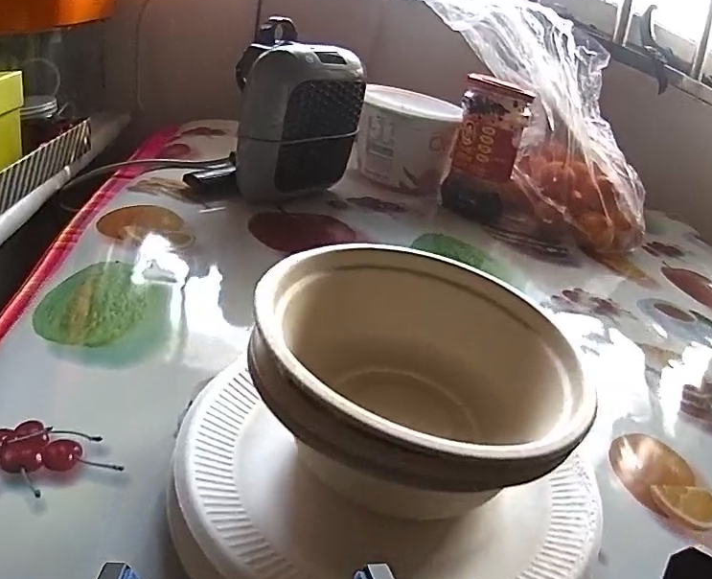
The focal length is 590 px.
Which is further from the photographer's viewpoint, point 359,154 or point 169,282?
point 359,154

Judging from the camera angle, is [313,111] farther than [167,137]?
No

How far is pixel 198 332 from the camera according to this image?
0.316 metres

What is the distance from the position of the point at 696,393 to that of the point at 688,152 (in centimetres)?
56.4

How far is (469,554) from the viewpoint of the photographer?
20.1cm

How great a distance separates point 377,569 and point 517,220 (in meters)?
0.532

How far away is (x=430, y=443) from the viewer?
15.9 cm

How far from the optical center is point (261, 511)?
20.0 centimetres

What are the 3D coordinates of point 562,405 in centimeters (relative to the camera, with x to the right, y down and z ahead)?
(7.8, 4.0, 21.0)

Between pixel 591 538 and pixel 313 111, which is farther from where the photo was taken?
pixel 313 111

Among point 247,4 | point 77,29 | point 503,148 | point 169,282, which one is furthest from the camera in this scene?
point 247,4

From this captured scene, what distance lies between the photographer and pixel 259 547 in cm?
18.1

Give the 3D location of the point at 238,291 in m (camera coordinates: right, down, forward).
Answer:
(-0.072, 0.001, 0.361)

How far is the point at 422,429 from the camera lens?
0.776ft

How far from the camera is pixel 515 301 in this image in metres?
0.258

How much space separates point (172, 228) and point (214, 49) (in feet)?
1.352

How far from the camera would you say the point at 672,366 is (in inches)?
16.08

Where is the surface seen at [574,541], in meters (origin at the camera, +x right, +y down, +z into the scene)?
(0.088, 0.090, 0.202)

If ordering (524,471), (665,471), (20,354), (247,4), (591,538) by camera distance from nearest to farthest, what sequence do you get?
(524,471)
(591,538)
(20,354)
(665,471)
(247,4)

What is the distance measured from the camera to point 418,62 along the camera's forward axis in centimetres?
75.2

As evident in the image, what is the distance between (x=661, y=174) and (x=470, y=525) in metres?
0.779

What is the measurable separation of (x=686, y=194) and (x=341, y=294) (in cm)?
79.3

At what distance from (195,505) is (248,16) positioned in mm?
685
